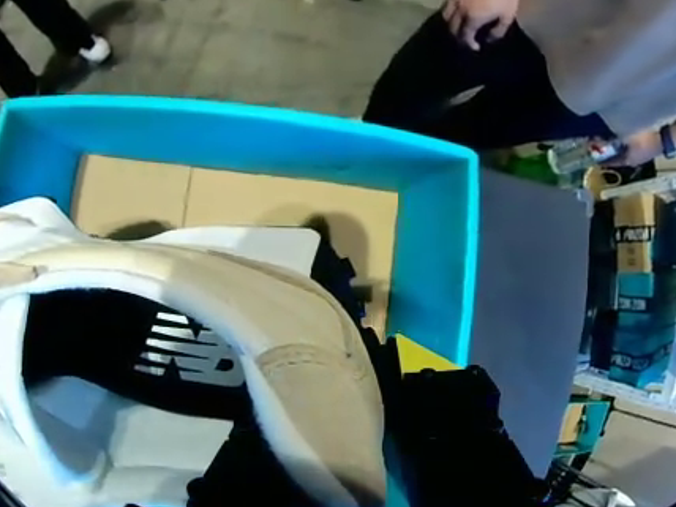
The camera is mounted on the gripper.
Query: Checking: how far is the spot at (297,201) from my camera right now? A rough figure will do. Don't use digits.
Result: Thirty-two centimetres.
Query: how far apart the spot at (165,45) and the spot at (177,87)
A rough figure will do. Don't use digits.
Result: Twenty-three centimetres.
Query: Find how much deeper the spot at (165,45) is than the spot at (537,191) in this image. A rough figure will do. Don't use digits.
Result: Sixty-two centimetres.
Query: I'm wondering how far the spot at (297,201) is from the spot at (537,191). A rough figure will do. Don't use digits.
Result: Thirty-one centimetres.
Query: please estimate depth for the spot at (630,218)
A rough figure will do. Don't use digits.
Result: Eighty-four centimetres.
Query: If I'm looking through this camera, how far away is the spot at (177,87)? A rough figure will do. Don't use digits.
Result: One hundred one centimetres.
